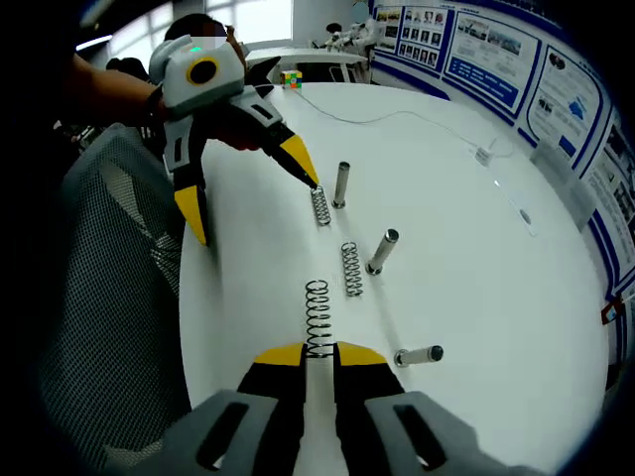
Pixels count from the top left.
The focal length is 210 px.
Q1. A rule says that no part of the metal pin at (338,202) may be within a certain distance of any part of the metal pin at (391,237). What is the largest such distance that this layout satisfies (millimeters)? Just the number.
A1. 77

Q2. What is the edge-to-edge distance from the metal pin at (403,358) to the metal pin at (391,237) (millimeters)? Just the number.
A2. 76

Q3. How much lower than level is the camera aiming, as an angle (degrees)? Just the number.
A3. 56

